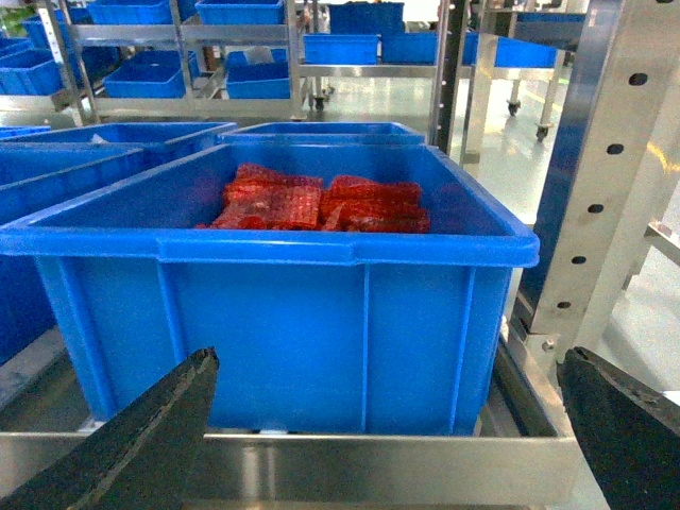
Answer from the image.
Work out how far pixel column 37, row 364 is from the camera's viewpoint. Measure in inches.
Maybe 14.9 in.
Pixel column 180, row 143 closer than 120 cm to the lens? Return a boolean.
True
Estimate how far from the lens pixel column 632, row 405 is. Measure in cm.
8.0 cm, roughly.
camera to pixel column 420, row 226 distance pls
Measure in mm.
It's about 595 mm away.
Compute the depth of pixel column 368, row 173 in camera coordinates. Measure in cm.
Around 71.1 cm.
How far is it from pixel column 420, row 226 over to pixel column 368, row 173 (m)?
~0.166 m
